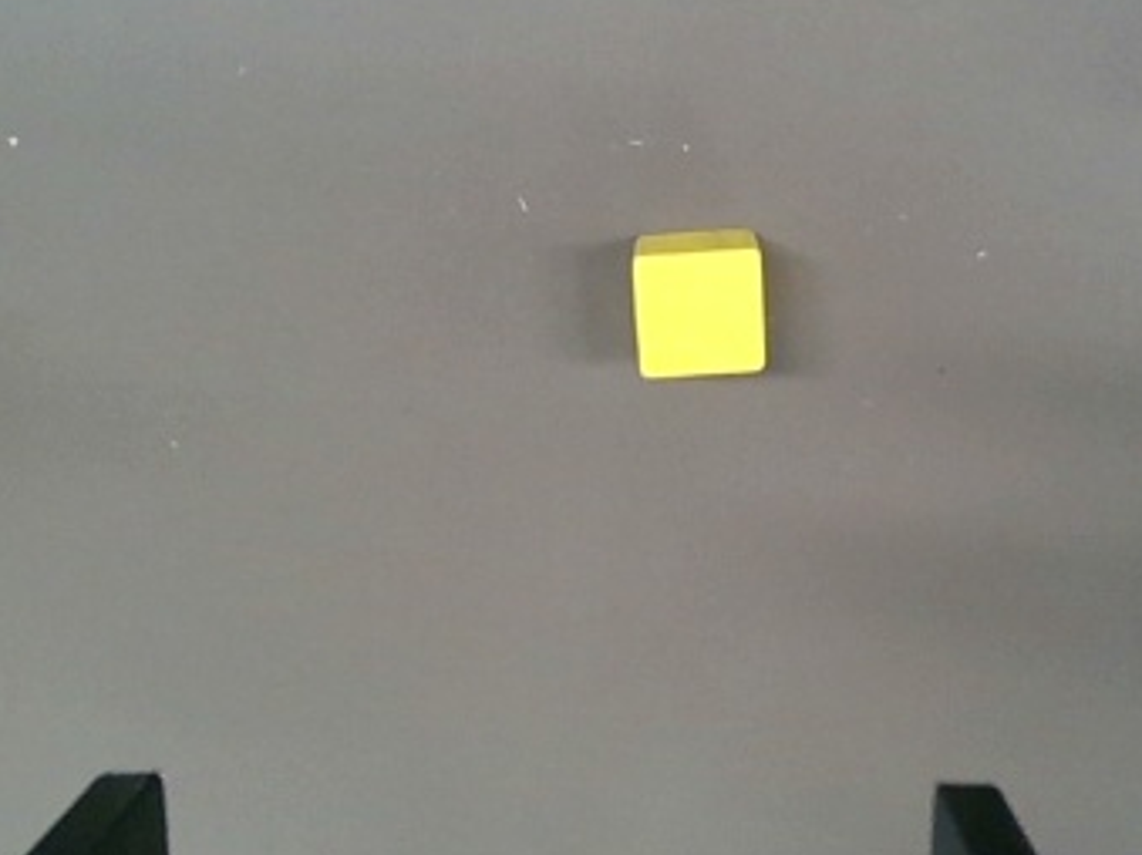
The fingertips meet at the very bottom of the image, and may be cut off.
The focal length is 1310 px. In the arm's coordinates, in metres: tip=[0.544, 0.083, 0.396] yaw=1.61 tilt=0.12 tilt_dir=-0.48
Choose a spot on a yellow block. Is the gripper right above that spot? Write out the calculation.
Yellow block: pixel (695, 284)
Going straight down, the gripper lands at: (664, 300)
Error right in the image: about 0.012 m
Error up in the image: about 0.006 m
Image right, in the arm's axes = (cos(yaw), sin(yaw)) = (cos(1.61), sin(1.61)) = (-0.039, 0.999)
Image up, in the arm's axes = (-sin(yaw), cos(yaw)) = (-0.999, -0.039)
Move = error right * image right + error up * image up = 0.012 * (-0.039, 0.999) + 0.006 * (-0.999, -0.039) = (-0.006, 0.012) m
Goal = tip + move = (0.544, 0.083) + (-0.006, 0.012) = (0.538, 0.095) m
Length of the move = sqrt((-0.006)^2 + 0.012^2) = 0.013 m
Lined up (within 0.02 m)? 0.013 < 0.02, so yes
